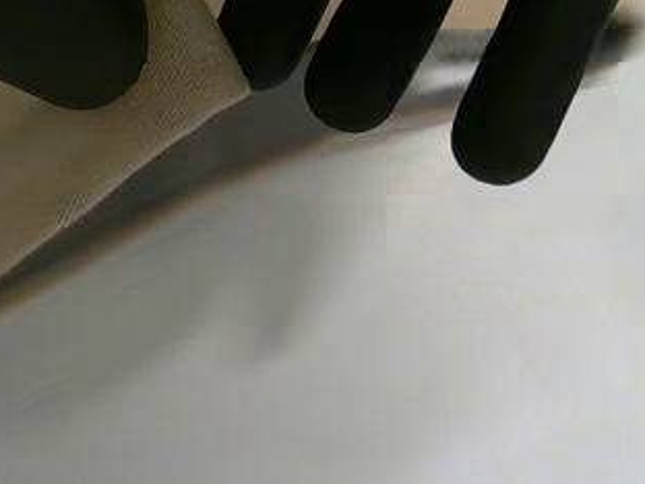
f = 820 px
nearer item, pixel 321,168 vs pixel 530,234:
pixel 321,168
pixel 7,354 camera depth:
7.1 inches
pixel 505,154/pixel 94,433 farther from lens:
pixel 94,433
